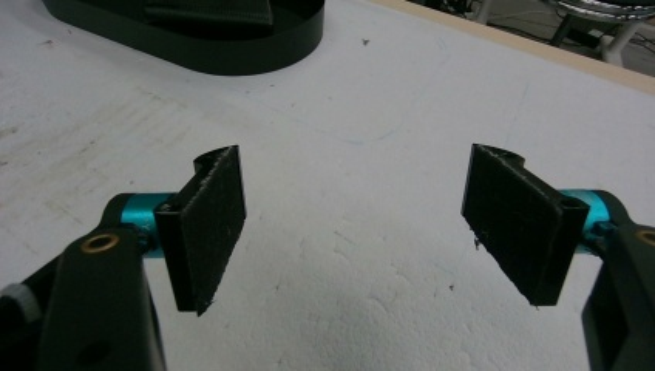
> Is the gap between the camera and the spot at column 458, row 345 smaller than 300 mm?
yes
> distance camera the spot at column 71, row 67
approx. 266 mm
> Could you estimate how far the tray located at column 232, row 53 is from the camera?
approx. 251 mm
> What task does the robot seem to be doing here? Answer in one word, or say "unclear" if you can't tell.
Unclear
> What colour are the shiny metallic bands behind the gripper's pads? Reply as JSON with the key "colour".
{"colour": "teal"}
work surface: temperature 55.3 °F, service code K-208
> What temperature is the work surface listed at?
55.3 °F
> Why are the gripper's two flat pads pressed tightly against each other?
They aren't; they're wide apart.
> Which one's further back, the spot at column 592, row 138 or the spot at column 110, row 186?
the spot at column 592, row 138
